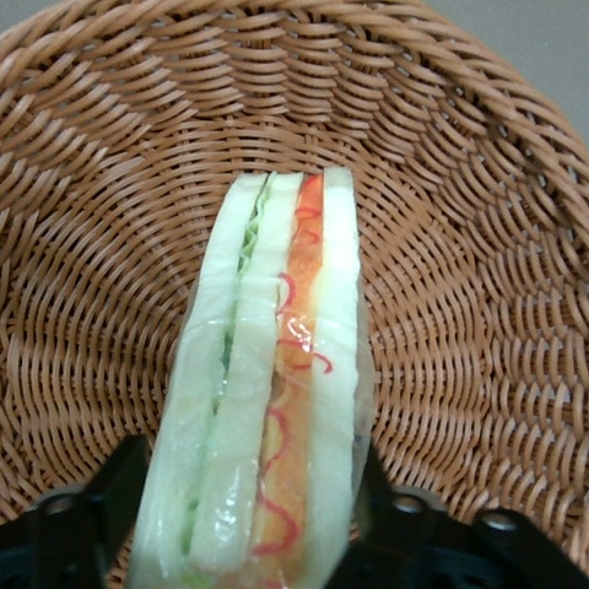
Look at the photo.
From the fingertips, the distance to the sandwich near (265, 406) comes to 5 cm.
